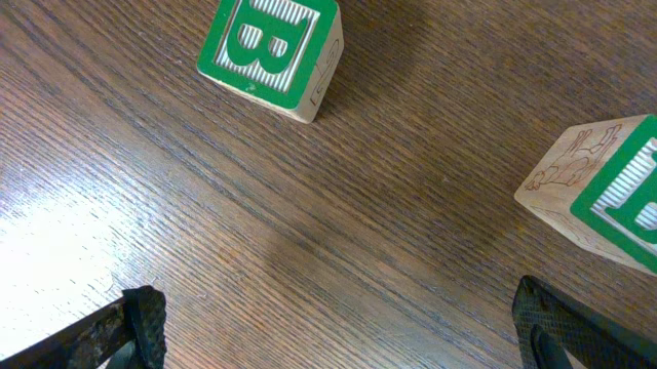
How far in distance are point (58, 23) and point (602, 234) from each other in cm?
19.4

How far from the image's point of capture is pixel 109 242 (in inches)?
5.11

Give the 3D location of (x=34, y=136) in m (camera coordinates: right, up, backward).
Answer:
(-0.117, 0.019, -0.131)

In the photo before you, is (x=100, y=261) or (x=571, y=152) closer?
(x=571, y=152)

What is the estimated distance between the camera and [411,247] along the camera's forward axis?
0.12 meters

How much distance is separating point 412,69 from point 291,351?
11.3 cm

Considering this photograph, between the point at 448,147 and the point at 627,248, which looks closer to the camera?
the point at 627,248

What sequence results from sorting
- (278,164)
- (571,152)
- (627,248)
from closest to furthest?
(627,248), (571,152), (278,164)

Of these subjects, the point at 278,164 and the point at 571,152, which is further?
the point at 278,164

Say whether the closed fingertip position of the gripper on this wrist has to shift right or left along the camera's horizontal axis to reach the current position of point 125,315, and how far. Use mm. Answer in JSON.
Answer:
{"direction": "left", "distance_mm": 47}

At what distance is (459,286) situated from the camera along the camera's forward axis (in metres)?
0.12

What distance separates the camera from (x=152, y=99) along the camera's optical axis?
126 millimetres

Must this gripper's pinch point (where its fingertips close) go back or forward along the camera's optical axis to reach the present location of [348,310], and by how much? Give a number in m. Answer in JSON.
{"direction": "forward", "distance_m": 0.028}

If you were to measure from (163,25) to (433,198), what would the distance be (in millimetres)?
119

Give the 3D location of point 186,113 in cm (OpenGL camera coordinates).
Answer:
(-5.4, 2.7, -12.5)

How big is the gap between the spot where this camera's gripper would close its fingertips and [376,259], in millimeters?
32

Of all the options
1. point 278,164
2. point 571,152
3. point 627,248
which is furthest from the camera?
point 278,164

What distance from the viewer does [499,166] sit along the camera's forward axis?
0.12 m

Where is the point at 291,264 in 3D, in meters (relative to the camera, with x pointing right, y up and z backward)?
(-0.014, -0.030, -0.124)

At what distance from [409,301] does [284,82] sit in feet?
0.28

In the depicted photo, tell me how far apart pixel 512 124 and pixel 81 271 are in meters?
0.17

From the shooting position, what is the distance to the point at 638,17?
4.31 inches

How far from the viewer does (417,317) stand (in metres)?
0.12

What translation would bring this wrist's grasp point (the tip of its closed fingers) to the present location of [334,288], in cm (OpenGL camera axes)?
(0.3, -0.4, -2.8)

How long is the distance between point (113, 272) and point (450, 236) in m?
0.13

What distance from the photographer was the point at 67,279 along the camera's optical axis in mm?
132

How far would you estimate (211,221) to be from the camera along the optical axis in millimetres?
126
